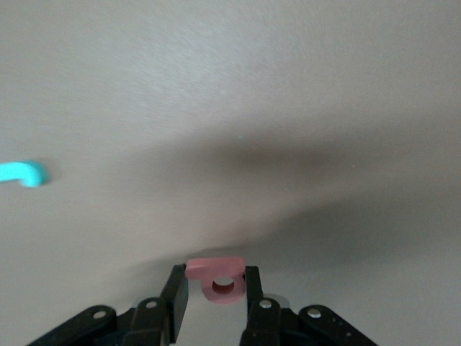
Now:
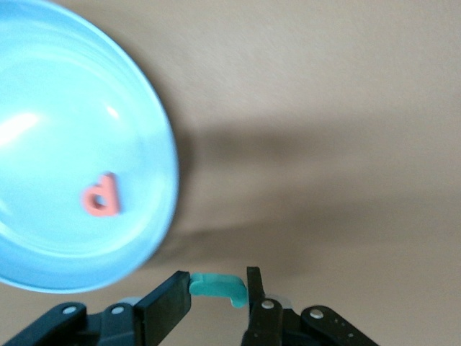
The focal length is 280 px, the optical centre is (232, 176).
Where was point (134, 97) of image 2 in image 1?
out of view
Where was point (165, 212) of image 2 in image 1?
out of view
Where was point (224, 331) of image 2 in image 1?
out of view
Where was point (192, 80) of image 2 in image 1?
out of view
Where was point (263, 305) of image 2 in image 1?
on the gripper
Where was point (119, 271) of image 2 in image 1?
out of view
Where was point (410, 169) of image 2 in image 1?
[122, 32]
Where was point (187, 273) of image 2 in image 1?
on the gripper
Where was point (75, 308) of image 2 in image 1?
on the gripper
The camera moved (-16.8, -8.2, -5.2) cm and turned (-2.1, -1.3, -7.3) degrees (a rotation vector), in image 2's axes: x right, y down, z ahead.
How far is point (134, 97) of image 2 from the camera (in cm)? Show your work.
Same point in image 1: out of view, so can't triangulate
Depth ≈ 18.1 cm
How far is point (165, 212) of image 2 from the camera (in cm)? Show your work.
Same point in image 1: out of view, so can't triangulate
Depth ≈ 18.7 cm
